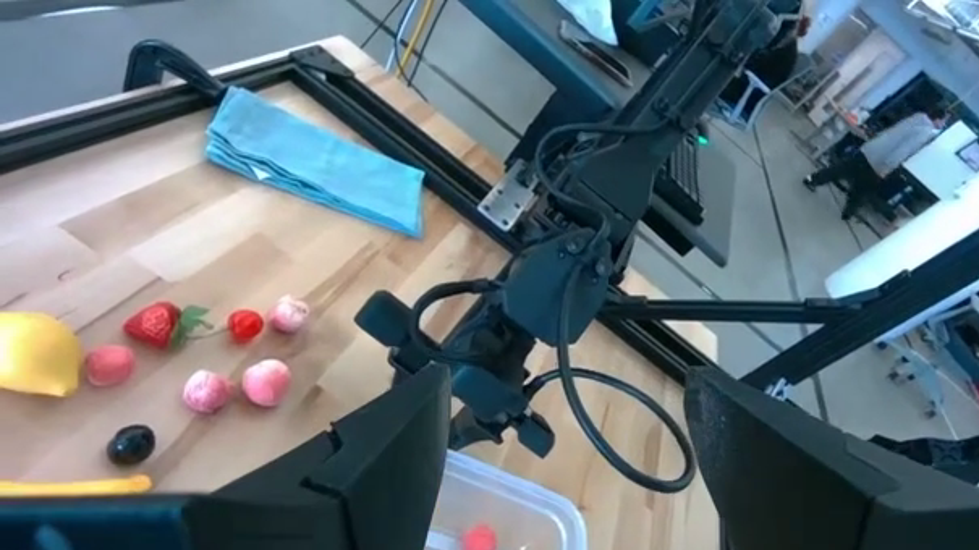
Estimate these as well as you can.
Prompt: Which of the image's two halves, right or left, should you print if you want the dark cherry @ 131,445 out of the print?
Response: right

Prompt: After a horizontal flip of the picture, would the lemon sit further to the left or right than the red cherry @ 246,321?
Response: right

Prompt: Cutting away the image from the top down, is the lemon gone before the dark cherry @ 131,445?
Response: yes

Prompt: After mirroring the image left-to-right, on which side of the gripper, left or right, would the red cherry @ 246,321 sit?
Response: right

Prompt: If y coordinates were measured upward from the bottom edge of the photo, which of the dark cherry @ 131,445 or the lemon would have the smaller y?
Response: the dark cherry

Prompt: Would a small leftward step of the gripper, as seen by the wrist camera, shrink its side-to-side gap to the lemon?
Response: yes

